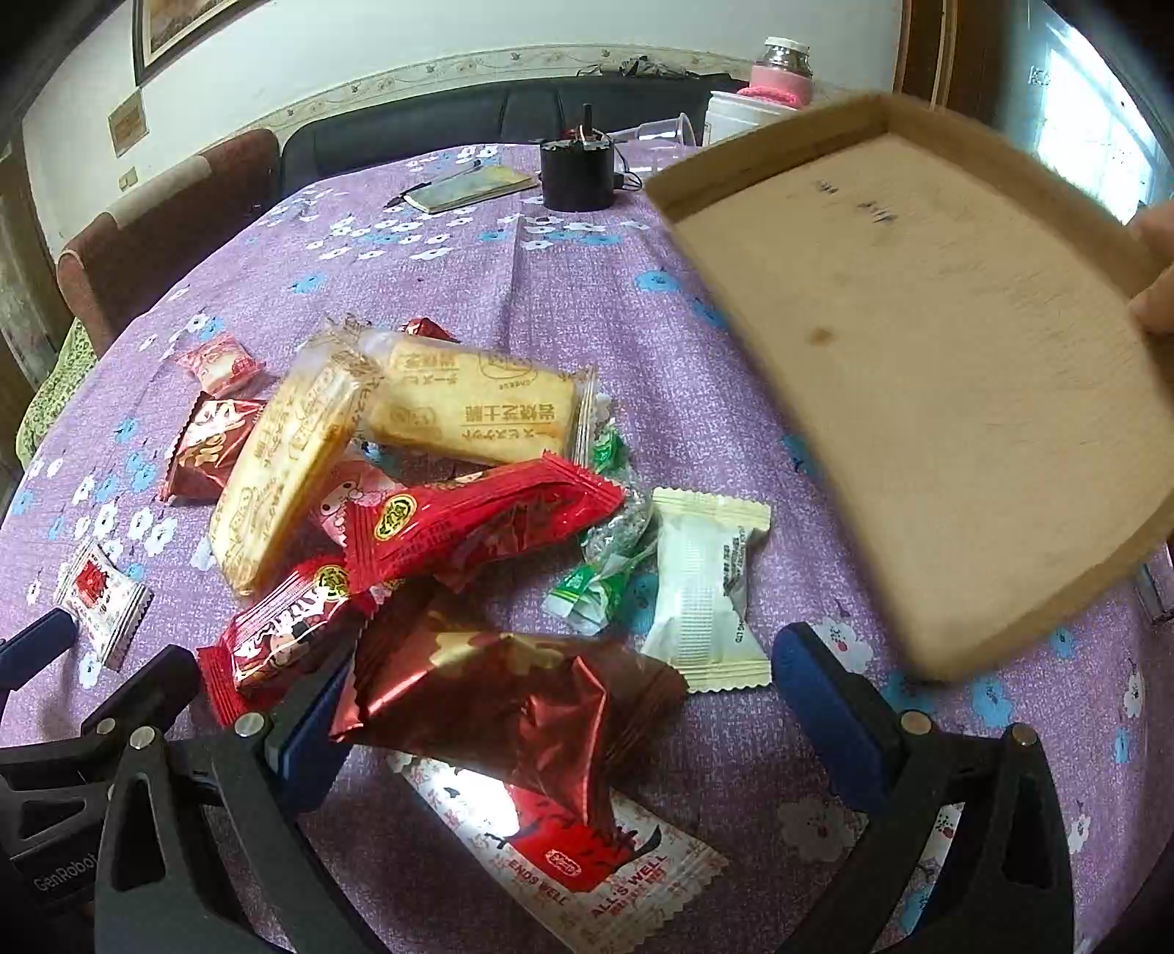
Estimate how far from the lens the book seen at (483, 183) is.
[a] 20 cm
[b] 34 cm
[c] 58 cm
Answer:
b
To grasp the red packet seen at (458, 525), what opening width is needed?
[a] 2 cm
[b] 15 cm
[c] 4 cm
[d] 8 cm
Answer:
a
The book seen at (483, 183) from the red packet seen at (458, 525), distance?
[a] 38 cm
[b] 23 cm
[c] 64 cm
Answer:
a
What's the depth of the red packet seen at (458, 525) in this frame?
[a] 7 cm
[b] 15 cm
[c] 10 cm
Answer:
c
